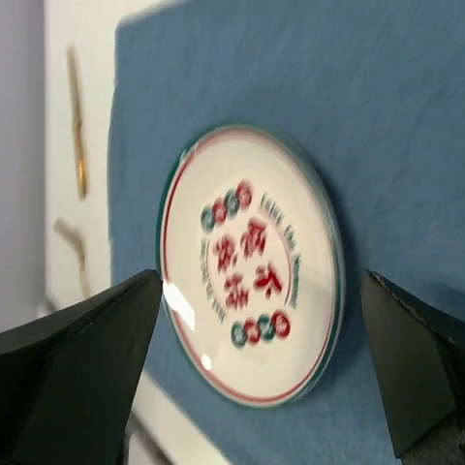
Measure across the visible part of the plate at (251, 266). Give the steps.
Actual span ≈ 19.2 cm
Opposite edges: (229, 125), (273, 405)
Apparent span = √((273 - 229)² + (405 - 125)²) = 283 px
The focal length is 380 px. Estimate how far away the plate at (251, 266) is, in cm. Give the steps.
Distance from the camera = focal length · actual span / apparent span = 380 · 19.2 / 283 = 25.8 cm
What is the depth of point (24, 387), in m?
0.069
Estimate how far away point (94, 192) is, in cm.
50.3
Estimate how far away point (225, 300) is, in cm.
30.1
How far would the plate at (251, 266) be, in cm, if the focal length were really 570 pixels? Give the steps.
Distance from the camera = focal length · actual span / apparent span = 570 · 19.2 / 283 = 38.7 cm
